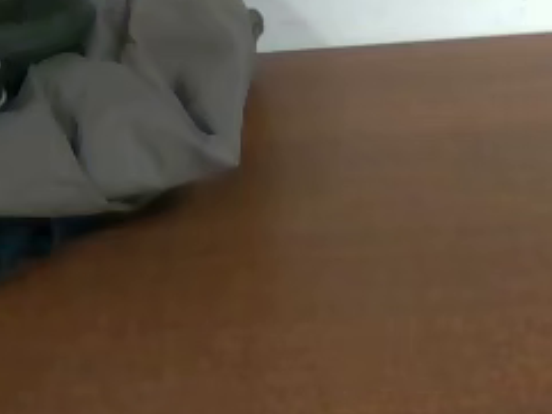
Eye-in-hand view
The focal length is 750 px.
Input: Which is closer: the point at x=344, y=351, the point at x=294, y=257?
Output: point at x=344, y=351
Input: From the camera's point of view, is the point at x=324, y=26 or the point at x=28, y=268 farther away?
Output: point at x=324, y=26
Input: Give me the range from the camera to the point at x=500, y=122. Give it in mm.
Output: 482
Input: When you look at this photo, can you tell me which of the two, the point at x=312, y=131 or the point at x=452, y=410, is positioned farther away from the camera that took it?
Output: point at x=312, y=131
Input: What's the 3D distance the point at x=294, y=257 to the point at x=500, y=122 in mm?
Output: 184
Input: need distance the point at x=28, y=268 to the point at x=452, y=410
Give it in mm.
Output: 237
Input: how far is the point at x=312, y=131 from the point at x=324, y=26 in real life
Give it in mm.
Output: 147
